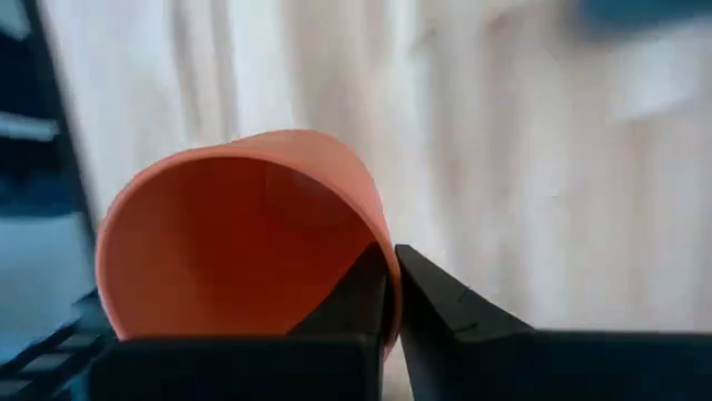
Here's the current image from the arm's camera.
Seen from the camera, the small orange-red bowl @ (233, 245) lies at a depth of 5.6 in.
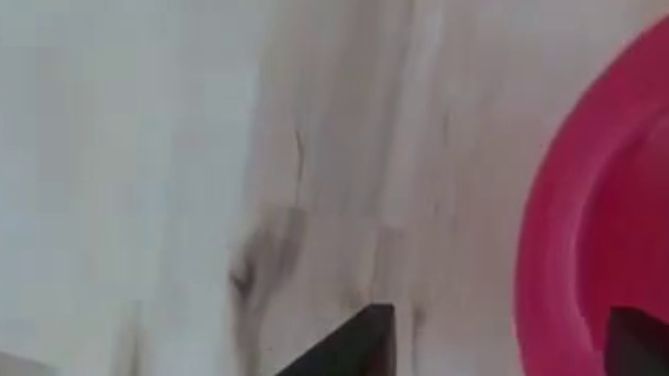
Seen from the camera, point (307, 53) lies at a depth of 6.9 in.
